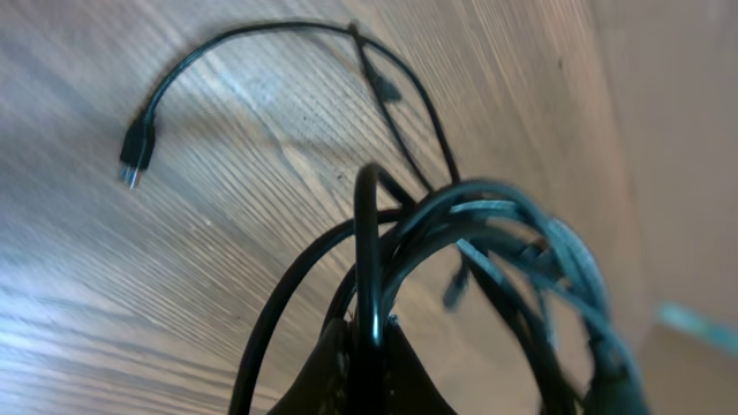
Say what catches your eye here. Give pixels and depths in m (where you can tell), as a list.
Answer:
- strand (369, 254)
- small plug (134, 152): 0.231 m

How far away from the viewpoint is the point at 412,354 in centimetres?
7.4

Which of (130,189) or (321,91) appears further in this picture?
(321,91)

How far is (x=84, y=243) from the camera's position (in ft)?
0.76

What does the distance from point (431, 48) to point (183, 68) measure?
0.669 ft

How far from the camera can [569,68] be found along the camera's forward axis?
1.443ft

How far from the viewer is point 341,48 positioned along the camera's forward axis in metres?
0.29

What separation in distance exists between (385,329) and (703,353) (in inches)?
40.10

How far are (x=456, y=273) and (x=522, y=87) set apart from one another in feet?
0.72

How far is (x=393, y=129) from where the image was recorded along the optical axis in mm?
332

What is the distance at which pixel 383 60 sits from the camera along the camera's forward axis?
1.011 feet

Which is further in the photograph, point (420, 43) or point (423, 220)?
point (420, 43)

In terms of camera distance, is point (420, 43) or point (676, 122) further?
point (676, 122)

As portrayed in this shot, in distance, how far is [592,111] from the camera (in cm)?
48.9

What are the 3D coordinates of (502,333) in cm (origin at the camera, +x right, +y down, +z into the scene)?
(18.1, 17.3, 51.3)

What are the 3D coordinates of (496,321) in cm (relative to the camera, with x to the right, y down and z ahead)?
(16.8, 15.0, 49.8)

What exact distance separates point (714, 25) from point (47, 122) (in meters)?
0.57

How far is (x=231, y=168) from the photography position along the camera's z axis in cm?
26.6
